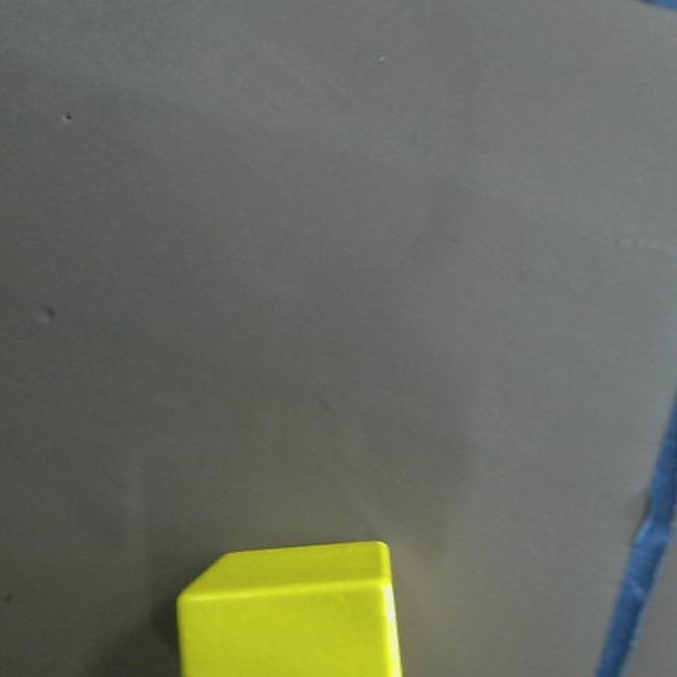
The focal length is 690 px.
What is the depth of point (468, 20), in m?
0.224
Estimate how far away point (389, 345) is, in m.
0.216
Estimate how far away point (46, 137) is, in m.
0.228
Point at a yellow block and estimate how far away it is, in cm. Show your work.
Position in the image: (282, 627)
Edge pixels: (181, 638), (393, 622)
Apparent size = √((393 - 181)² + (638 - 622)²) = 213 px
True size ≈ 4.9 cm
Depth = focal length × true size / apparent size = 690 × 4.9 / 213 = 15.9 cm
